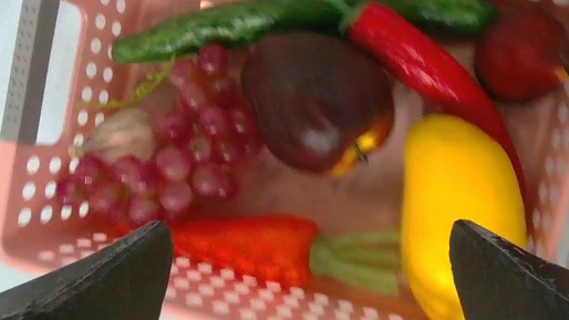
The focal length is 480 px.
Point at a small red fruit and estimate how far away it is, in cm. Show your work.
Location: (523, 50)
Endpoints: (491, 91), (559, 23)
Size in pixels = sqrt((559 - 491)^2 + (91 - 23)^2) = 96 px
Real size ≈ 4.6 cm
Distance from the camera = focal length * real size / size in pixels = 480 * 4.6 / 96 = 23.0 cm
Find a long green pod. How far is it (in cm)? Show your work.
Location: (282, 12)
Endpoints: (141, 31), (491, 4)
Size in pixels = sqrt((491 - 141)^2 + (31 - 4)^2) = 351 px
Real size ≈ 20.4 cm
Distance from the camera = focal length * real size / size in pixels = 480 * 20.4 / 351 = 27.9 cm
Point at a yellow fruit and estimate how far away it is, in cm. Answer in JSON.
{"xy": [453, 195], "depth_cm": 23.1}
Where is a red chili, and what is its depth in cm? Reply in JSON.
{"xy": [419, 61], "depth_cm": 24.9}
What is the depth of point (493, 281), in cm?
11.5
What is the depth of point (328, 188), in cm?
29.8
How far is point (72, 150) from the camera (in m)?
0.28
